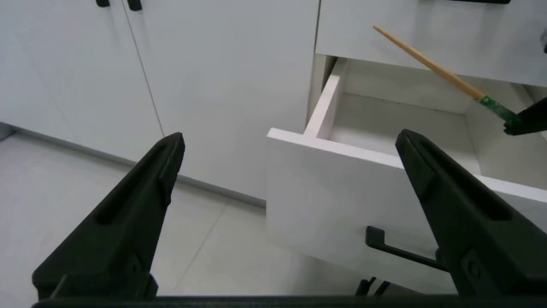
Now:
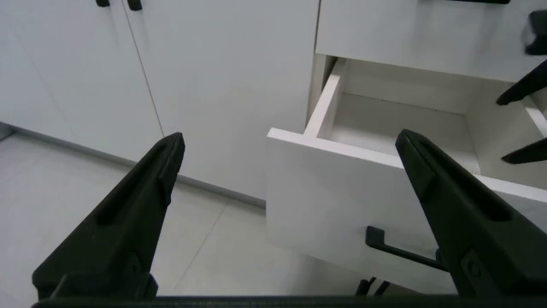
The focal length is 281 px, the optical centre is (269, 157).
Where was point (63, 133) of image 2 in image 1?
[63, 133]
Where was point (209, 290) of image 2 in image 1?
[209, 290]
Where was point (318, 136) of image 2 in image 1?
[318, 136]
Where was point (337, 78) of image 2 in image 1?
[337, 78]
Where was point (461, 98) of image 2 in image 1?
[461, 98]
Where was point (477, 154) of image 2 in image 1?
[477, 155]
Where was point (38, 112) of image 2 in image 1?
[39, 112]
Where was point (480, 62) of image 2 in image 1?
[481, 61]
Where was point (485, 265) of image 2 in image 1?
on the gripper
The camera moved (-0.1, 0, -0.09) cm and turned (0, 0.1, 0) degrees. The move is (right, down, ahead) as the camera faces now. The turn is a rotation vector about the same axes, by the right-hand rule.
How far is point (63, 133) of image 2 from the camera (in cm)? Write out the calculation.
Match in image 1: (63, 133)
Lens distortion: small
Corrected for the turn = (63, 133) rotated by (0, -0.1, 0) degrees = (62, 133)
Disparity in x = 62 - 63 = -1 px, too small to triangulate
Depth: about 86.9 cm
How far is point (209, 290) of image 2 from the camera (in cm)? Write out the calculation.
Match in image 1: (209, 290)
Lens distortion: small
Corrected for the turn = (209, 290) rotated by (0, -0.1, 0) degrees = (208, 290)
Disparity in x = 208 - 209 = -1 px, too small to triangulate
Depth: about 66.4 cm
